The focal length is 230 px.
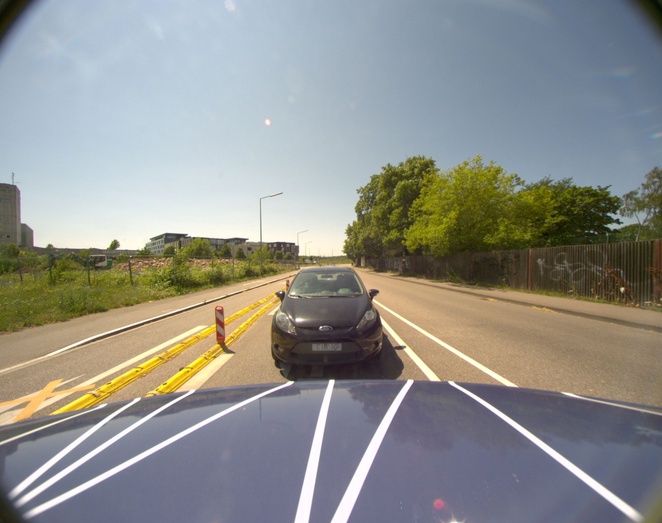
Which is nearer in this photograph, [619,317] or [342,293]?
[342,293]

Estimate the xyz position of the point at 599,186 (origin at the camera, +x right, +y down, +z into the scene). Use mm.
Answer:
(50953, -14730, 44344)

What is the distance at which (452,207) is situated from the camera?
47.2ft

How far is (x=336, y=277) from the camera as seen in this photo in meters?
4.66

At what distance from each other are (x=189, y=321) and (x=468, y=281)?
1555cm

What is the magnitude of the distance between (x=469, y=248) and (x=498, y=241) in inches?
109

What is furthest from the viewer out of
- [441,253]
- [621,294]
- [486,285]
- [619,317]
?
[441,253]

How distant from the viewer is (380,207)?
24.5m

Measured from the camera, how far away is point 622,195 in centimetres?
4948

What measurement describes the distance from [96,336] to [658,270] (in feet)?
50.3

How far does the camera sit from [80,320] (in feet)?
22.3

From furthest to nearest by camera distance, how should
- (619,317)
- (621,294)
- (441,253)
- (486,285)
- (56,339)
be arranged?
(441,253), (486,285), (621,294), (619,317), (56,339)

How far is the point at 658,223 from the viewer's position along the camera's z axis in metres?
44.6

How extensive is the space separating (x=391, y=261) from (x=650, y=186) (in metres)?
59.2

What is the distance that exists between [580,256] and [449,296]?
4937 millimetres

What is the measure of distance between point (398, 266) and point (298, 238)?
30.3m

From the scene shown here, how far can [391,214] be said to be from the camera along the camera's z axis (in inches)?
994

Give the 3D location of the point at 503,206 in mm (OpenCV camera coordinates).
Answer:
(11982, -4045, 16313)

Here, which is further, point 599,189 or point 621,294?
point 599,189

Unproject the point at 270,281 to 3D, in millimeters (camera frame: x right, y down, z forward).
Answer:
(-5475, 1536, 20434)

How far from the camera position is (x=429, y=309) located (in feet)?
26.9

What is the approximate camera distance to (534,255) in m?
10.7

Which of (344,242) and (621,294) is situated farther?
(344,242)
